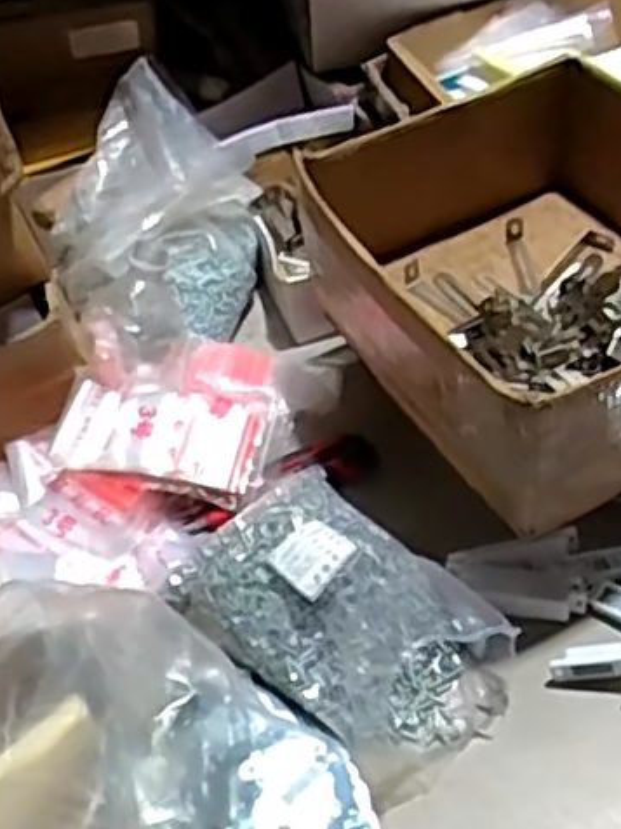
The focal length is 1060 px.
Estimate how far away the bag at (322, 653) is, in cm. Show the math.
Edges: (239, 512), (472, 741)
Actual size ≈ 21.5 cm
Size in the image = √((472 - 239)² + (741 - 512)²) = 327 px
Depth = focal length · actual size / size in the image = 1060 · 21.5 / 327 = 69.7 cm
